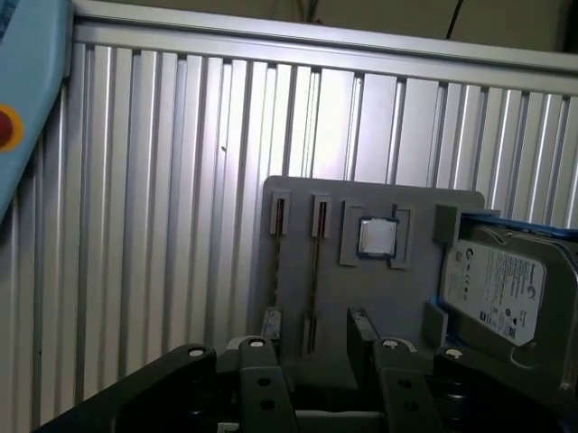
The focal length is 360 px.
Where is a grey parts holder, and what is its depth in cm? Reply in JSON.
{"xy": [313, 274], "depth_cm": 32.5}
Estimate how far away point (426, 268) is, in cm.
33.2
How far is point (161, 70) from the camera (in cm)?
31.2
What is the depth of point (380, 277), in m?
0.332
